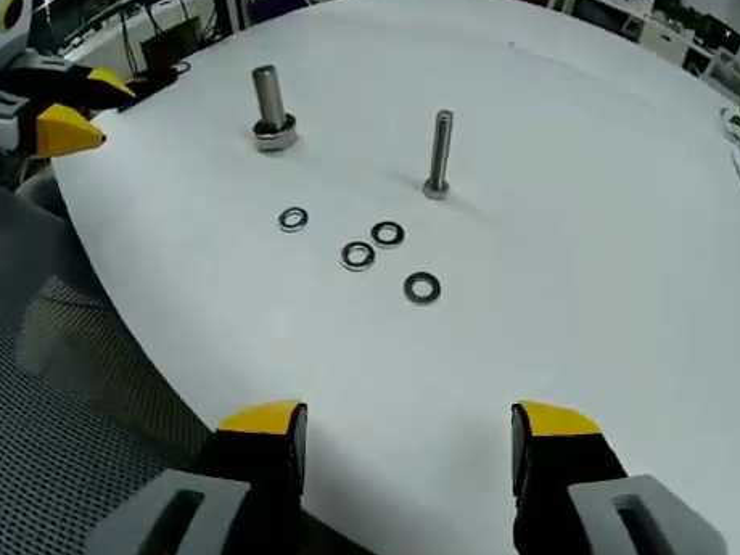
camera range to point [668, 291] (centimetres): 16.3
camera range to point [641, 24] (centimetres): 135.2
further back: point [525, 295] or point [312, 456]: point [525, 295]
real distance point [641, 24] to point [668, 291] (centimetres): 285.5
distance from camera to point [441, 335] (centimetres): 16.3
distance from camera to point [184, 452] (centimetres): 13.3
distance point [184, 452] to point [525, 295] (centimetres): 19.7
